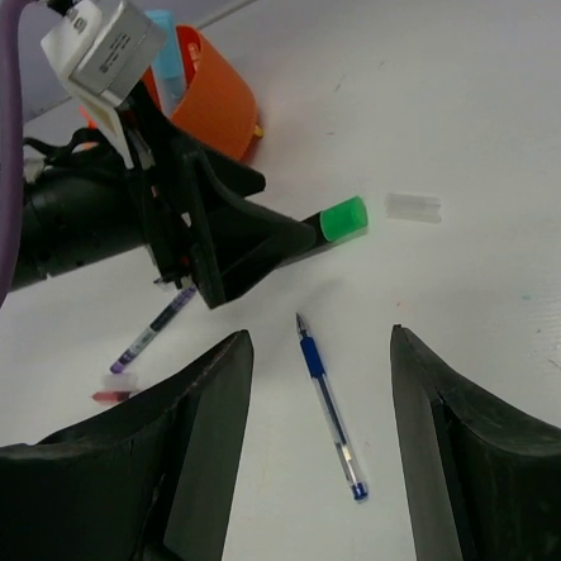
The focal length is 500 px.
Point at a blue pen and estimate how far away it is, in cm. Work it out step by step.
Pixel: (308, 347)
Edge pixels: (296, 314), (362, 499)
Size in the image = sqrt((362 - 296)^2 + (499 - 314)^2) = 196 px
True size: about 13.6 cm
Depth = focal length * true size / size in the image = 500 * 13.6 / 196 = 34.7 cm
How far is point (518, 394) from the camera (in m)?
0.276
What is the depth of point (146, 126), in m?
0.247
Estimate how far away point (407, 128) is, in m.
0.392
